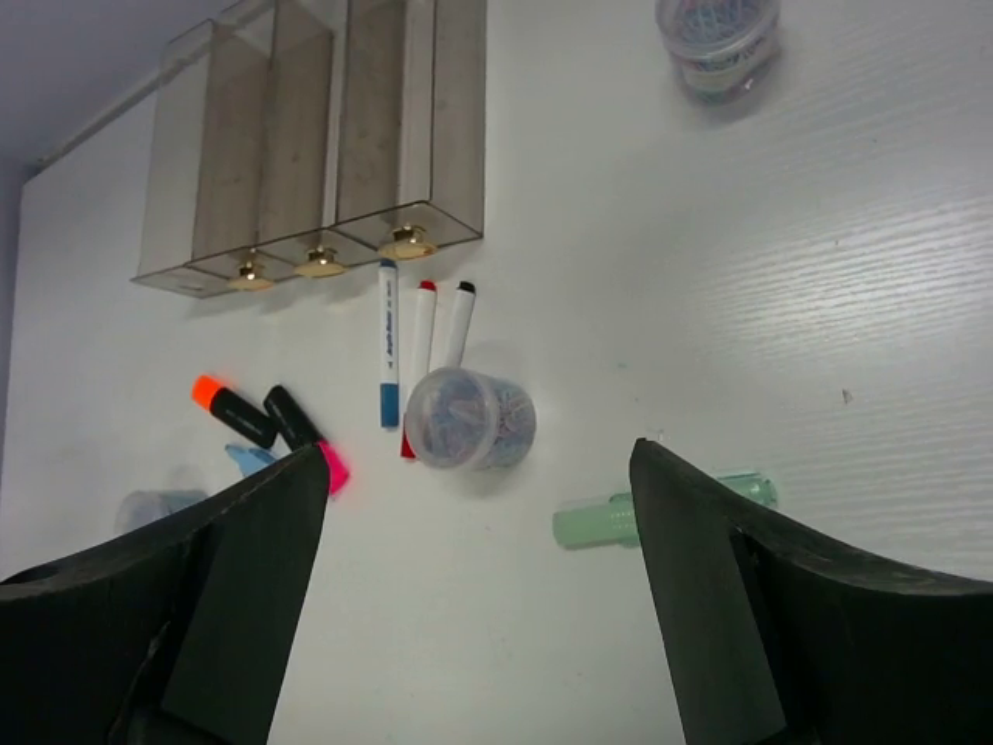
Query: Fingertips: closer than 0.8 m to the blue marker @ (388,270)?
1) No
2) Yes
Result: 2
